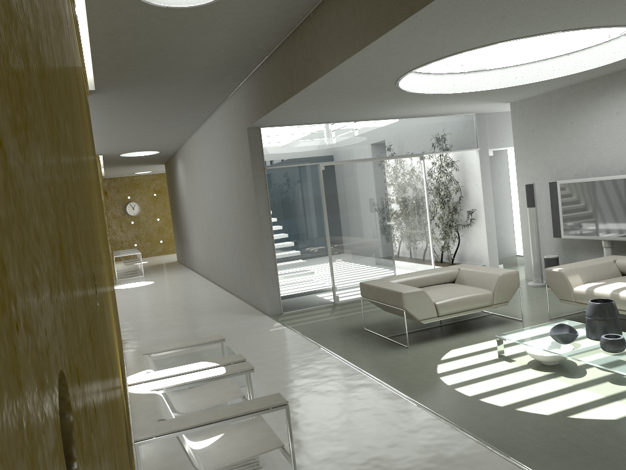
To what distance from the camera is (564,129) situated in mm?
7321

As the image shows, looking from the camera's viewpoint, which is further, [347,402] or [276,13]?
[276,13]

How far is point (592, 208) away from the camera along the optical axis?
22.3 feet

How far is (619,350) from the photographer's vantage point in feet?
13.3

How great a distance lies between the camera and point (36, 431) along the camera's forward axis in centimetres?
31

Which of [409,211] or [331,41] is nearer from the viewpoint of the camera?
[331,41]

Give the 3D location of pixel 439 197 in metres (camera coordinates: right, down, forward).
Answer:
(2.35, -0.70, 10.05)

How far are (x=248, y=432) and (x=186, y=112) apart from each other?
7.20 m

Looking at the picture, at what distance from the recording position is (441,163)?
377 inches

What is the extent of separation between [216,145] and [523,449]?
776cm

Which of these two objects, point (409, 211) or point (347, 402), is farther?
point (409, 211)

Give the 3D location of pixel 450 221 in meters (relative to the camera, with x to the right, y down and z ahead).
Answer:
(2.38, -0.23, 9.42)

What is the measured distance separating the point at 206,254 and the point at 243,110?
214 inches

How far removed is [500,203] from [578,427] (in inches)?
256

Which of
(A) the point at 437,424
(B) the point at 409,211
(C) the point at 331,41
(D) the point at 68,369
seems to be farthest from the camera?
(B) the point at 409,211

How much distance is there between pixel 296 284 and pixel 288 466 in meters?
4.67

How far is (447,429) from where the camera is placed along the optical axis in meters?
3.59

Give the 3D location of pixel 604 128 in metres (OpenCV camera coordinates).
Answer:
(3.62, -1.32, 6.75)

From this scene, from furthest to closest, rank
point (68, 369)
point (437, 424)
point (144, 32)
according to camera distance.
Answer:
point (144, 32) → point (437, 424) → point (68, 369)

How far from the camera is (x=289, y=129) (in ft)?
25.8

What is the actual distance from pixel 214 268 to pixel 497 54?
296 inches

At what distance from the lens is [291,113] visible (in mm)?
6830

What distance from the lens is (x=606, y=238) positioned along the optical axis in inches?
262
